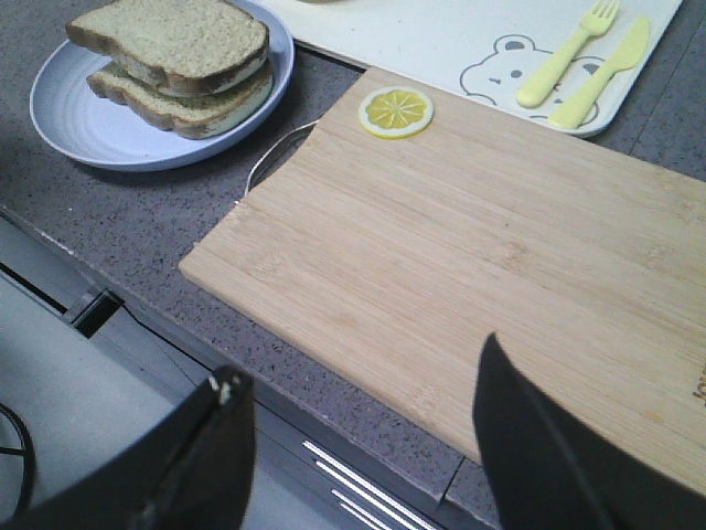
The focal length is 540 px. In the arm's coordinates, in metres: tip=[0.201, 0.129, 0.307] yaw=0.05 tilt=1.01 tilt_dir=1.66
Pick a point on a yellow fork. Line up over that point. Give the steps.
Yellow fork: pixel (568, 50)
Where the gripper would land: below the image
Gap right in the image ≈ 0.171 m
Gap up in the image ≈ 0.370 m
Image right, in the arm's axes = (cos(yaw), sin(yaw)) = (cos(0.05), sin(0.05)) = (0.999, 0.050)
Image up, in the arm's axes = (-sin(yaw), cos(yaw)) = (-0.050, 0.999)
Move = gap right · image right + gap up · image up = 0.171 · (0.999, 0.050) + 0.370 · (-0.050, 0.999) = (0.152, 0.378) m
Target = tip + move = (0.201, 0.129) + (0.152, 0.378) = (0.353, 0.507) m
Length of the move = √(0.152² + 0.378²) = 0.407 m
Already lined up (within 0.02 m)? 0.407 ≥ 0.02, so no
